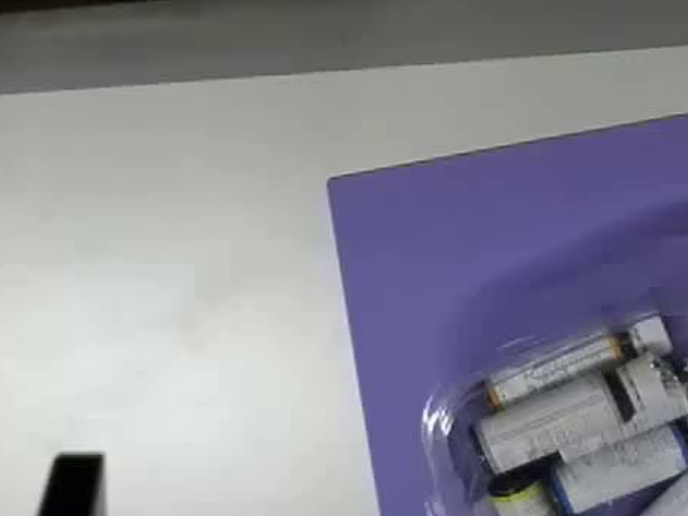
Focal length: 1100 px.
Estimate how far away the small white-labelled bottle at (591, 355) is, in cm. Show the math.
Physical size ≈ 7.5 cm
Opposite edges: (486, 389), (666, 332)
Apparent size = sqrt((666 - 486)^2 + (389 - 332)^2) = 189 px
Depth = focal length * physical size / apparent size = 1100 * 7.5 / 189 = 43.7 cm
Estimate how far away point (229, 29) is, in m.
0.473
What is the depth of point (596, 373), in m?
0.452
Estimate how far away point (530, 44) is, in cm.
45.6
